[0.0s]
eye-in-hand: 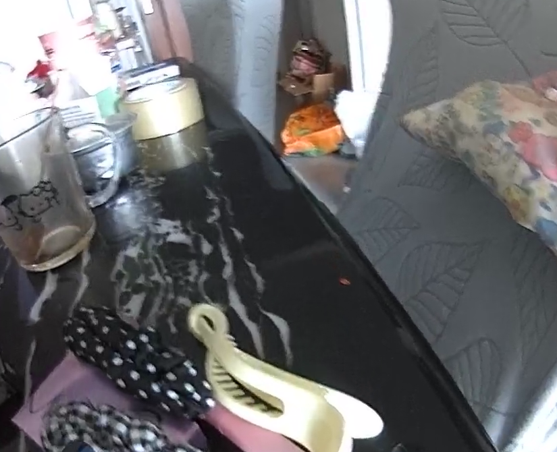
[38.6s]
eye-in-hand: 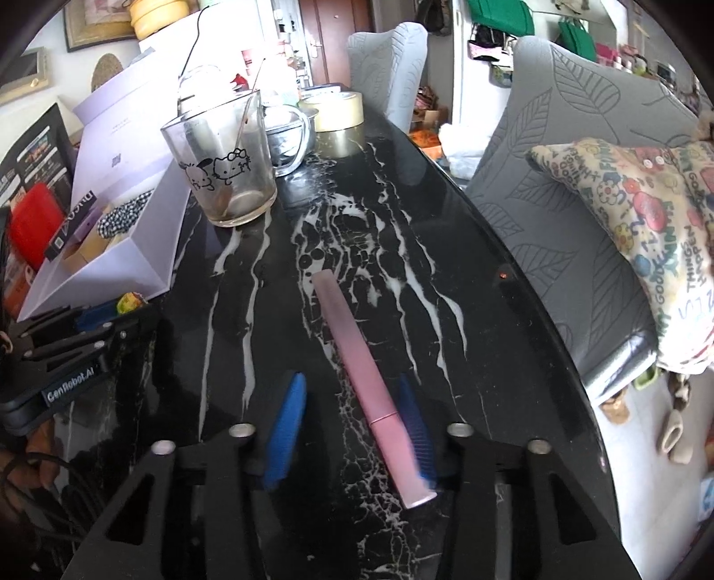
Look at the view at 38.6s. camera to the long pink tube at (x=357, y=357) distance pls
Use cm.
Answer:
About 12.7 cm.
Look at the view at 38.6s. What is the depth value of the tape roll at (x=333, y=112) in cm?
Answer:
About 33.7 cm.
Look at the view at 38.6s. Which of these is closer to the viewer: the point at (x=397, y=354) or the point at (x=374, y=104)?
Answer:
The point at (x=397, y=354).
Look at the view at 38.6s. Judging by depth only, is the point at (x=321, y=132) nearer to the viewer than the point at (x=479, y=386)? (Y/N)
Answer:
N.
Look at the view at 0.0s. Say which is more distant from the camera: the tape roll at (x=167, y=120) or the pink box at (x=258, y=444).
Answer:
The tape roll.
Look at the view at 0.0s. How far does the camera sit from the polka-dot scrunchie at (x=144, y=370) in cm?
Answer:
About 15.5 cm.
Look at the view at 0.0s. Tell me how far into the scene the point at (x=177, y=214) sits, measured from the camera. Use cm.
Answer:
About 32.4 cm.
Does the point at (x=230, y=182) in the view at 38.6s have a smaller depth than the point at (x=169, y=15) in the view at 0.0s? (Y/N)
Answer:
Y.
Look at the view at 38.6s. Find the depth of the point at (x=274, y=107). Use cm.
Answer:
About 17.7 cm.
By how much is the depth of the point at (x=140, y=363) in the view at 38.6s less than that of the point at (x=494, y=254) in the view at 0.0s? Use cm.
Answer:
17.5 cm.
